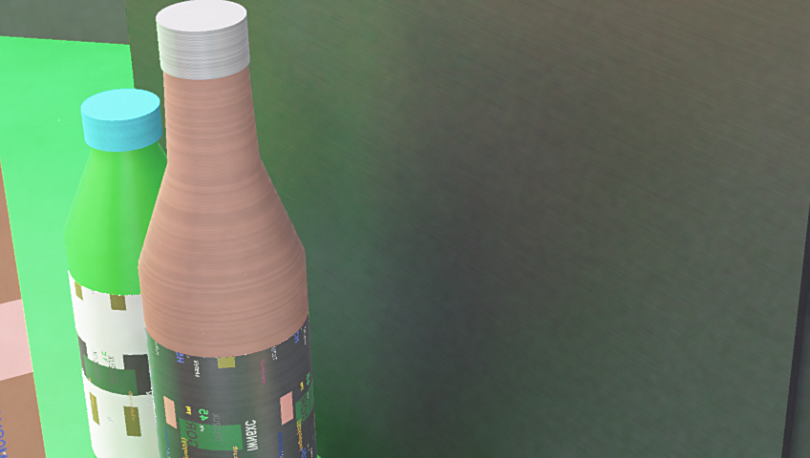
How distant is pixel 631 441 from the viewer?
20.24 inches

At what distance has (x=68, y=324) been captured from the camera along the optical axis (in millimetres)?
805

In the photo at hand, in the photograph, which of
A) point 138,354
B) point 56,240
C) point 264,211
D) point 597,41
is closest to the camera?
point 597,41

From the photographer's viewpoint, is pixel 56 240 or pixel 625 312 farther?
pixel 56 240

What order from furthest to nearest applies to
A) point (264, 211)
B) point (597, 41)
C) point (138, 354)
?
point (138, 354) > point (264, 211) > point (597, 41)

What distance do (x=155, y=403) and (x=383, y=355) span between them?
0.09 meters

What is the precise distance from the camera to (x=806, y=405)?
0.45 meters

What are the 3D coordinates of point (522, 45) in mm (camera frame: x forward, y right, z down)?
(499, 36, -57)

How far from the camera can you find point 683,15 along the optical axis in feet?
1.43

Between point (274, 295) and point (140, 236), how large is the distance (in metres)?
0.09

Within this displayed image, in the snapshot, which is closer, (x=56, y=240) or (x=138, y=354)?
(x=138, y=354)

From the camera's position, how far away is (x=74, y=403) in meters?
0.74

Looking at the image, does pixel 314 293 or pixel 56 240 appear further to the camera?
pixel 56 240

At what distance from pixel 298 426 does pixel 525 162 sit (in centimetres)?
14.5

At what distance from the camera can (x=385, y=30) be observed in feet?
1.83

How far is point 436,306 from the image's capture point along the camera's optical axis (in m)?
0.59

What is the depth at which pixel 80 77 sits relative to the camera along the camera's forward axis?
108.7 cm

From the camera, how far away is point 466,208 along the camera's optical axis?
1.806 feet

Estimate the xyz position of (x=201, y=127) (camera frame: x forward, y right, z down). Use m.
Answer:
(0.537, -0.068, -0.034)

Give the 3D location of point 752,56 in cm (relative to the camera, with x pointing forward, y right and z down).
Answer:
(42.1, 9.1, -4.5)

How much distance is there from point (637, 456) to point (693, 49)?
0.473 ft

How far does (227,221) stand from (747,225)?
0.617 feet

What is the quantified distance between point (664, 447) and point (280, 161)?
0.22 m
